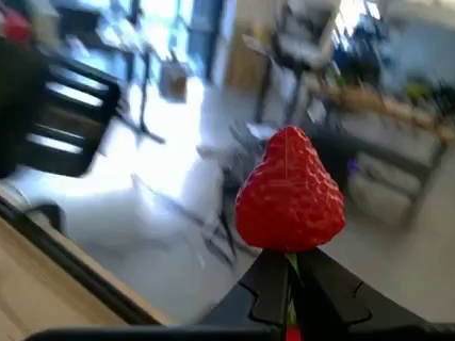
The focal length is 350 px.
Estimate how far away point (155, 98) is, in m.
4.172
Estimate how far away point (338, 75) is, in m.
3.108
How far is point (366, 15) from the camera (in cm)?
383.2
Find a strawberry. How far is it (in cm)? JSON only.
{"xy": [290, 197], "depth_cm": 9.4}
